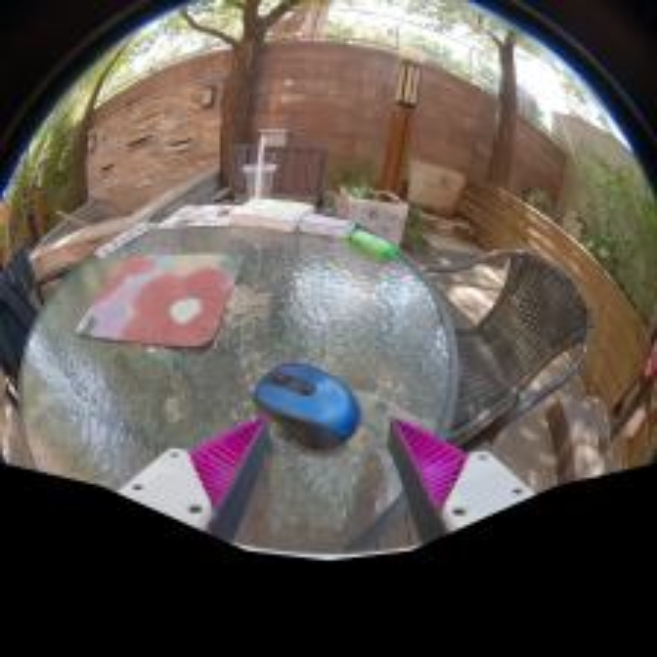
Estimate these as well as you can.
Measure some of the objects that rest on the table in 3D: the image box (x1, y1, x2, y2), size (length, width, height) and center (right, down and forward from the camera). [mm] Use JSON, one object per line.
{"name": "blue computer mouse", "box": [252, 364, 361, 452], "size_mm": [86, 54, 33], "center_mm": [-18, 65, 205]}

